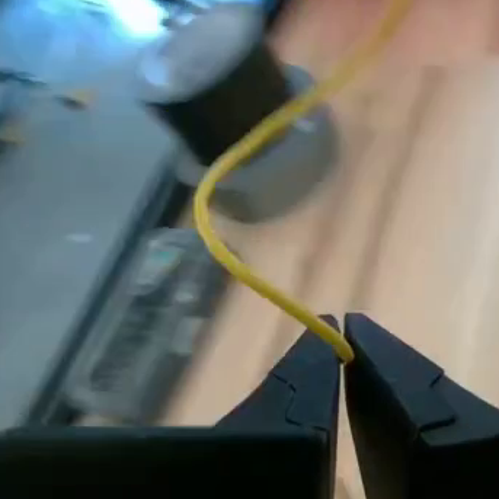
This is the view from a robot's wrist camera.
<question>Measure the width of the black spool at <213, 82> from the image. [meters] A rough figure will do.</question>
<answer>0.09 m</answer>
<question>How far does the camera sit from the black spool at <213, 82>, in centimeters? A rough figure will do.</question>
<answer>31 cm</answer>
